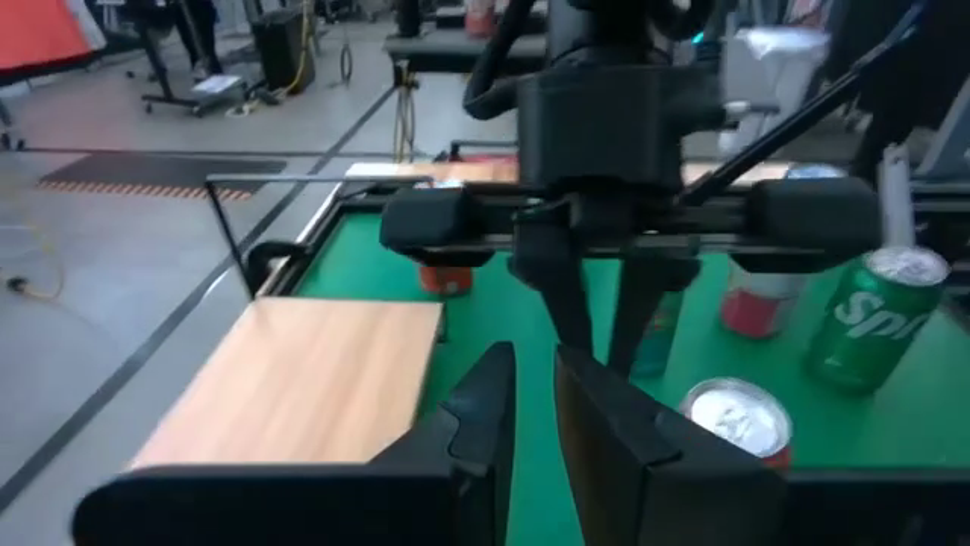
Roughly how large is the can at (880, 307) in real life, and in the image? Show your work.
Real span ≈ 12.8 cm
Endpoints: (840, 386), (912, 247)
Span in pixels = √((912 − 840)² + (386 − 247)²) = 157 px
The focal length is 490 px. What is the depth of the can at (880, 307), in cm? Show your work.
Depth = focal length × real span / span in pixels = 490 × 12.8 / 157 = 39.9 cm
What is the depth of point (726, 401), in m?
0.280
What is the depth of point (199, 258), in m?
2.159
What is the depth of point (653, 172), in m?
0.145
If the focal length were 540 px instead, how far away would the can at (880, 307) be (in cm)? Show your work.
Depth = focal length × real span / span in pixels = 540 × 12.8 / 157 = 44.0 cm
